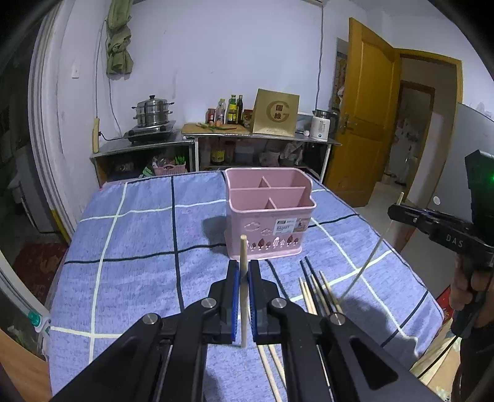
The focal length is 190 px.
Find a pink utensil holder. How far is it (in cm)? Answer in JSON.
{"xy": [262, 216], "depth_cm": 29.4}
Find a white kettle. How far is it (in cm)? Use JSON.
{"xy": [321, 124], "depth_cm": 120.4}
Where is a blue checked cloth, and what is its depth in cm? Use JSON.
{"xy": [139, 232], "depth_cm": 37.1}
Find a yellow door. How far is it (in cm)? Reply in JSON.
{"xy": [361, 124], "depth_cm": 132.9}
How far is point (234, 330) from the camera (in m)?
0.069
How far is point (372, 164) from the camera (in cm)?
165.2
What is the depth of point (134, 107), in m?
1.009
